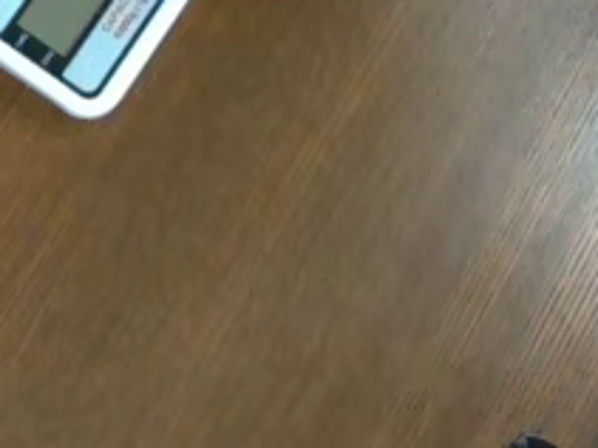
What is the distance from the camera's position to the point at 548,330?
0.35 metres

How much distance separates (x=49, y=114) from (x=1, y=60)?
0.03m

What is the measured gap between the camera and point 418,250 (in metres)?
0.34

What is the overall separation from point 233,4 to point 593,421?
191 mm

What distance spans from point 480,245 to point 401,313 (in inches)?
1.47

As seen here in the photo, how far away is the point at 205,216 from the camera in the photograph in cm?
32.6

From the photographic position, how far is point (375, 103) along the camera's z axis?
1.125ft

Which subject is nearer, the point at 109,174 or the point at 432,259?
the point at 109,174

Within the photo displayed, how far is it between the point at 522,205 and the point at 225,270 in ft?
0.36

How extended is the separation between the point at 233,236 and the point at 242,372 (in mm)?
47

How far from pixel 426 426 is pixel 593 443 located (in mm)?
58

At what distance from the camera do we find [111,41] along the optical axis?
30.4 cm

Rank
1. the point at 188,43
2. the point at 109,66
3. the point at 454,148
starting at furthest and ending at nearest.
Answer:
the point at 454,148, the point at 188,43, the point at 109,66

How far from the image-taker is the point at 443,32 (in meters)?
0.35

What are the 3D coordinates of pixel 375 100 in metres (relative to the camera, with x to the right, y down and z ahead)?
(0.026, -0.044, 0.343)

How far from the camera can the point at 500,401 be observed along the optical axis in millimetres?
348

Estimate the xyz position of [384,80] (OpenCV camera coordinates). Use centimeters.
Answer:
(2.9, -5.2, 34.4)

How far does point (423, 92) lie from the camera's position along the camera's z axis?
0.35 metres

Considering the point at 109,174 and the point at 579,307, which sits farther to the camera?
the point at 579,307

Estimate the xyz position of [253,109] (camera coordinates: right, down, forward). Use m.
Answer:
(-0.016, -0.041, 0.332)

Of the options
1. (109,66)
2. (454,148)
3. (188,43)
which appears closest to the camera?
(109,66)

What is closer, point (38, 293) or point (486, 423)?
point (38, 293)

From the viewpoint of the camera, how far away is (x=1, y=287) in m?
0.31
